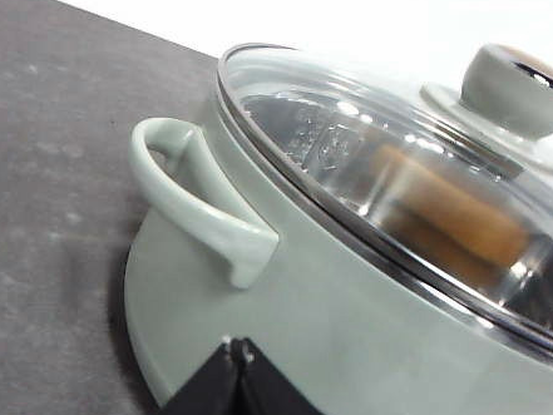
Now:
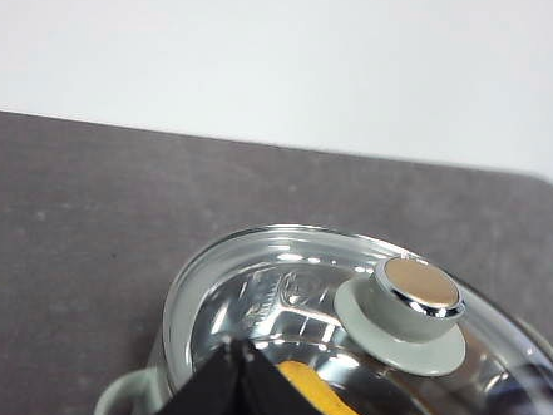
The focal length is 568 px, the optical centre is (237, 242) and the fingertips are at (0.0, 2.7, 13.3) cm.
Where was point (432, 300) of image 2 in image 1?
out of view
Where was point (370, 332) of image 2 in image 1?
[469, 117]
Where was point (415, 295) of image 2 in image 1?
[537, 68]
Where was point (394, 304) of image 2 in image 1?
[512, 73]
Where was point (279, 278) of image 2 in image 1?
[320, 126]
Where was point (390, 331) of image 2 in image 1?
[493, 117]
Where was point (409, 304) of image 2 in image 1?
[532, 74]
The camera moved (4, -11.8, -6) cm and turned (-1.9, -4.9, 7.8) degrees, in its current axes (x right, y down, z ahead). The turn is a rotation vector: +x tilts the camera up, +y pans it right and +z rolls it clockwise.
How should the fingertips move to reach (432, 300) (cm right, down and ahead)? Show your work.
In image 1: out of view, so can't triangulate
Depth ~ 27.2 cm
Right of the camera = (x - centre x) * depth / focal length = (432 - 237) * 27.2 / 568 = 9.3 cm
Down from the camera = (y - centre y) * depth / focal length = (300 - 242) * 27.2 / 568 = 2.8 cm
Offset = (right, down, depth) - fingertips = (9.3, 2.8, 27.2) - (0.0, 2.7, 13.3) = (9.3, 0.1, 13.9) cm
Between the fingers? no
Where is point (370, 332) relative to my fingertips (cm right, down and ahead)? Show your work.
In image 1: (469, 117)
Lens distortion: small
With the camera's turn undone = (469, 117) rotated by (1.9, 4.9, -7.8) degrees = (508, 57)
Disparity in y = 57 - 332 = -275 px
Pixels from centre = 57 - 242 = -185 px
Depth = (focal length * move down - pixels from centre * move ahead) / disparity = (568 * (-11.8) - (-185) * (-6)) / (-275) = (-6702.4 - 1110) / (-275) = -7812.4 / (-275) = 28.4 cm
Right of the camera = (x - centre x) * depth / focal length = (370 - 237) * 28.4 / 568 = 6.6 cm
Down from the camera = (y - centre y) * depth / focal length = (332 - 242) * 28.4 / 568 = 4.5 cm
Offset = (right, down, depth) - fingertips = (6.6, 4.5, 28.4) - (0.0, 2.7, 13.3) = (6.6, 1.8, 15.1) cm
Between the fingers? no
